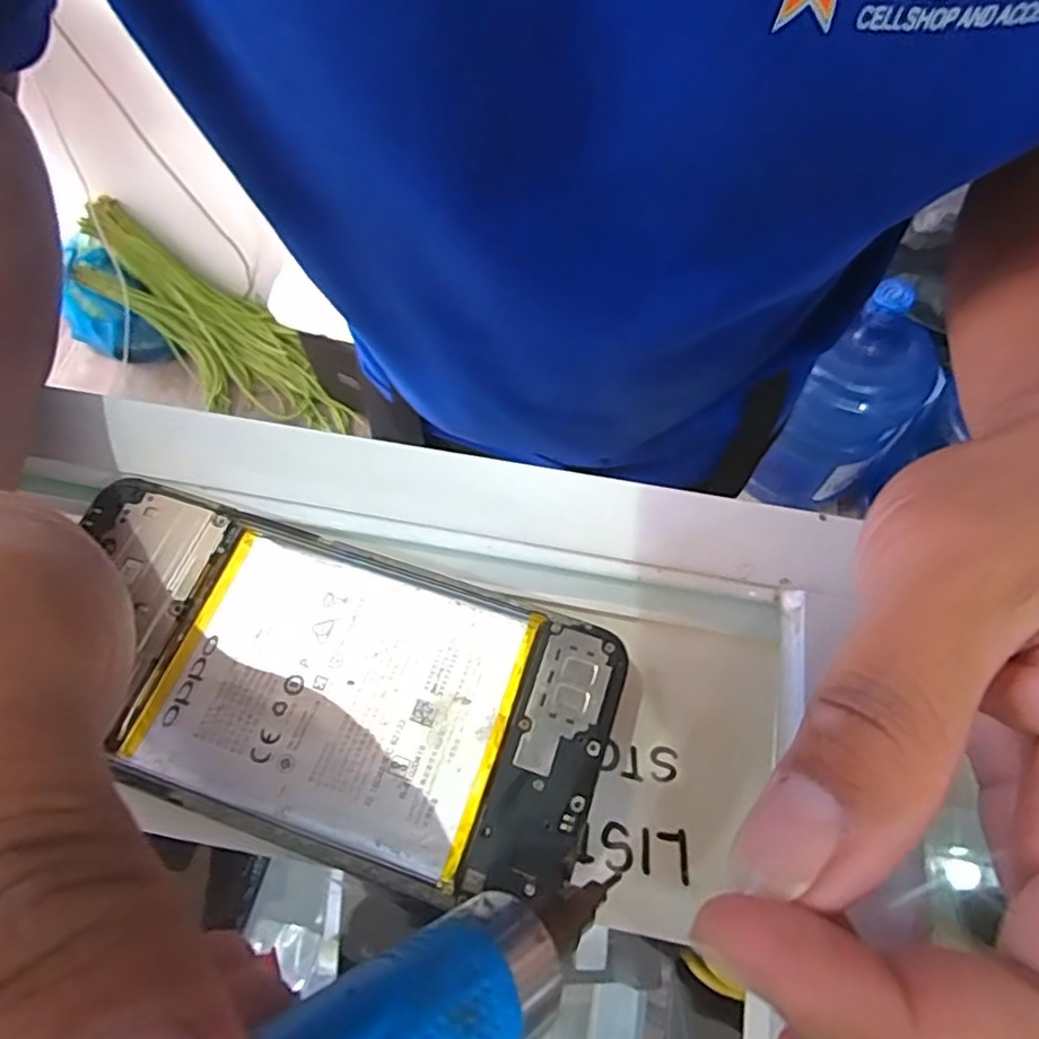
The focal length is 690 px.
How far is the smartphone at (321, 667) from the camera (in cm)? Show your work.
Edge pixels: (82, 518), (621, 697)
Real size across the view ≈ 14.0 cm
Apparent size = sqrt((621 - 82)^2 + (697 - 518)^2) = 568 px
Depth = focal length * real size / apparent size = 690 * 14.0 / 568 = 17.0 cm
